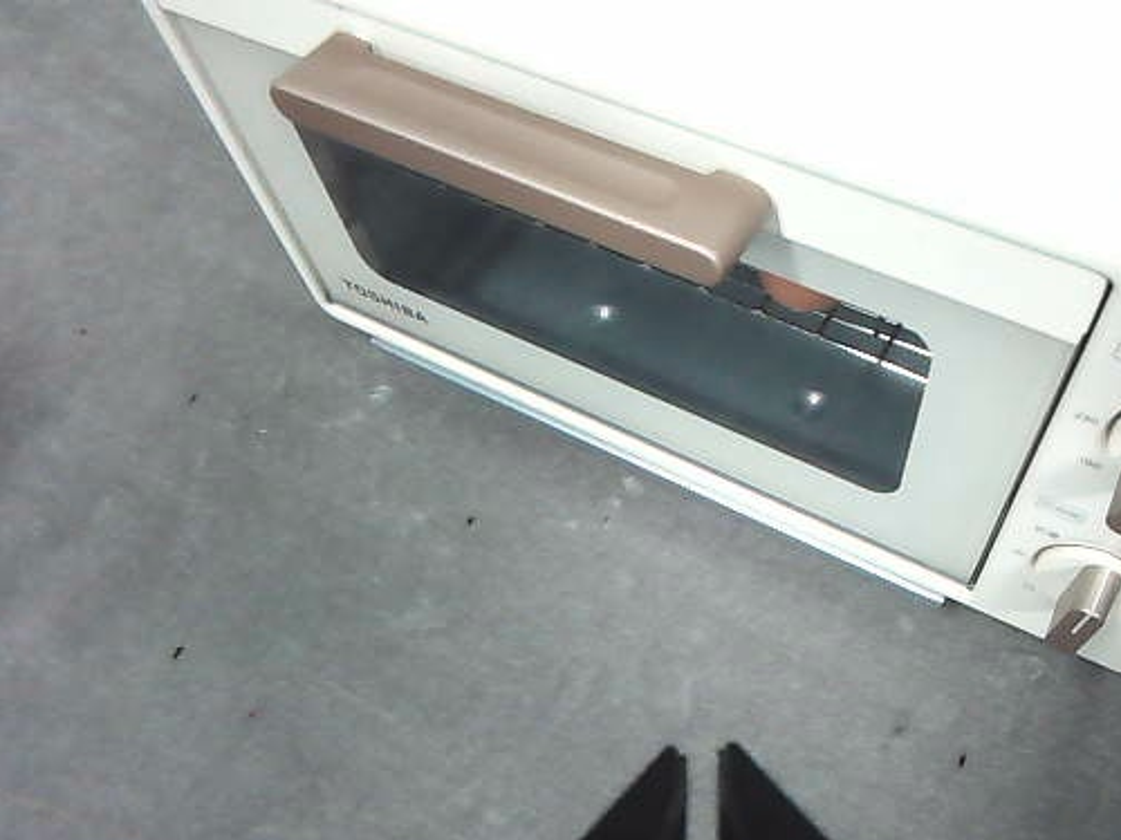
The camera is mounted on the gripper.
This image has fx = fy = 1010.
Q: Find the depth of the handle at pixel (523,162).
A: roughly 25.3 cm
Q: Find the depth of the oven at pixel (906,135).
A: roughly 23.0 cm
